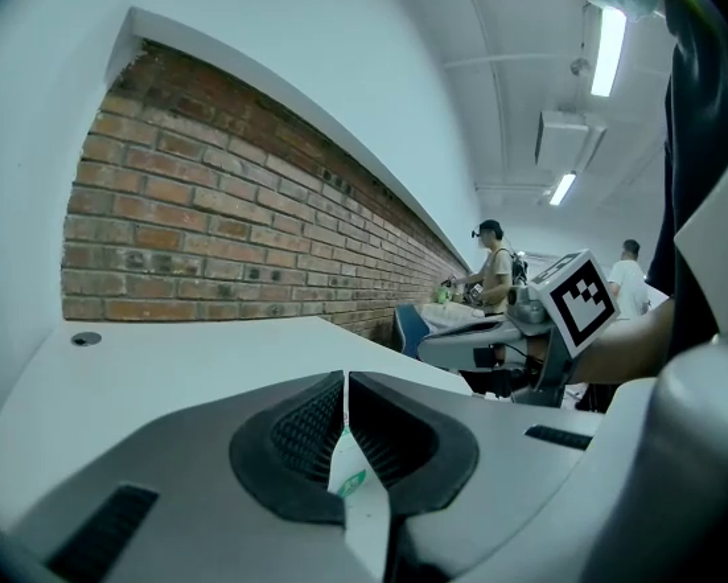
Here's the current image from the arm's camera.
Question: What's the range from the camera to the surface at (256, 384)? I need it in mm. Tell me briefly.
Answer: From where the picture was taken, the surface at (256, 384) is about 302mm away.

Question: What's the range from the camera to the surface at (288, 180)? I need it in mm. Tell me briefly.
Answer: From where the picture was taken, the surface at (288, 180) is about 576mm away.

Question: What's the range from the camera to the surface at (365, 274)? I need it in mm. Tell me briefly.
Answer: From where the picture was taken, the surface at (365, 274) is about 1059mm away.

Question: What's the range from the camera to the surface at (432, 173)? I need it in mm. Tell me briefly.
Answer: From where the picture was taken, the surface at (432, 173) is about 1223mm away.

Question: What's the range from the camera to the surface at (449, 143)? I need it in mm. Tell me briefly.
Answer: From where the picture was taken, the surface at (449, 143) is about 1490mm away.

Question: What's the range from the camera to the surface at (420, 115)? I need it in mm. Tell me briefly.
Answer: From where the picture was taken, the surface at (420, 115) is about 948mm away.

